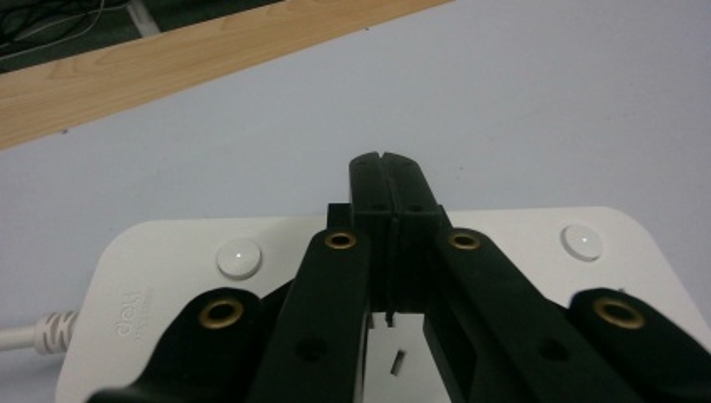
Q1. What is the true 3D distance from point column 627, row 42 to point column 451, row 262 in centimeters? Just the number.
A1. 33.3

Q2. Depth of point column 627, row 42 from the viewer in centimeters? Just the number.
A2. 29.4

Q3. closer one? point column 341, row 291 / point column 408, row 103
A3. point column 341, row 291

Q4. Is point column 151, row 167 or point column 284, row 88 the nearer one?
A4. point column 151, row 167

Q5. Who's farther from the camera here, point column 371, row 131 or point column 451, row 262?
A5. point column 371, row 131

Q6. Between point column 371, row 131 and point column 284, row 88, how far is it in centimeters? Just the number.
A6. 6.4

